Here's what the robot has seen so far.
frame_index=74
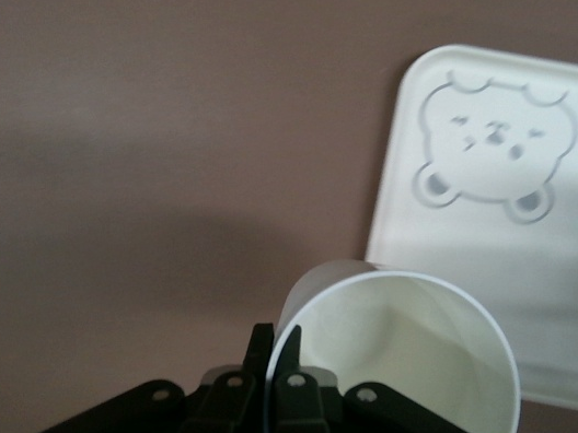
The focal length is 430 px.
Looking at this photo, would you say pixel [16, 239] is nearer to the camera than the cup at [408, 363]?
no
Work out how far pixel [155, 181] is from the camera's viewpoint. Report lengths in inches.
11.7
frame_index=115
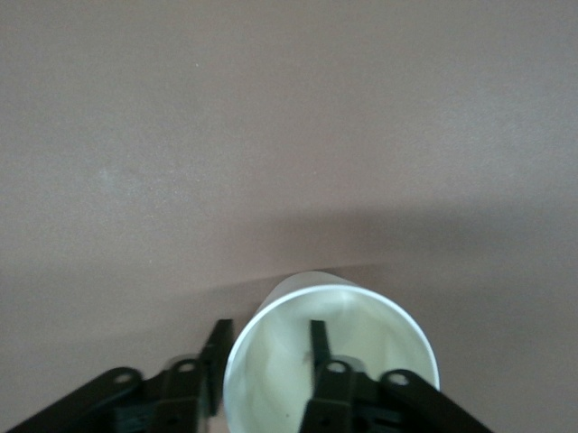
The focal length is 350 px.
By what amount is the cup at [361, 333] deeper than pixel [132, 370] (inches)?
2.6
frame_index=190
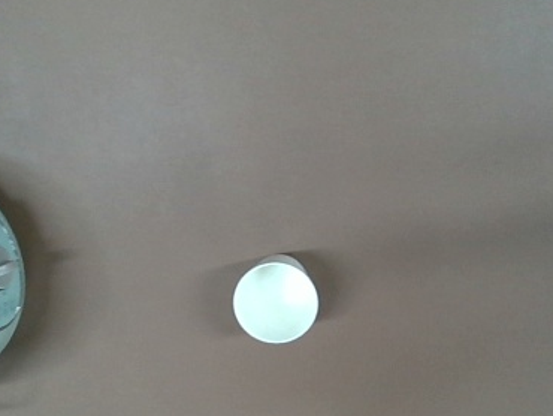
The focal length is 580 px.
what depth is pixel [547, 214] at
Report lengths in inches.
23.1
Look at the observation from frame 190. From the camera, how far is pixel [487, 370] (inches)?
24.0
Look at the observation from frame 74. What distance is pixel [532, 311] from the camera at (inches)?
11.2
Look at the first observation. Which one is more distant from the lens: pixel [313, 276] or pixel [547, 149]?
pixel [547, 149]
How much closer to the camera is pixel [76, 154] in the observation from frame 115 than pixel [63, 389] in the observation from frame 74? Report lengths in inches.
5.0
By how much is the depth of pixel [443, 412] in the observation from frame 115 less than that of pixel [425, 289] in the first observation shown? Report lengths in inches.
3.7
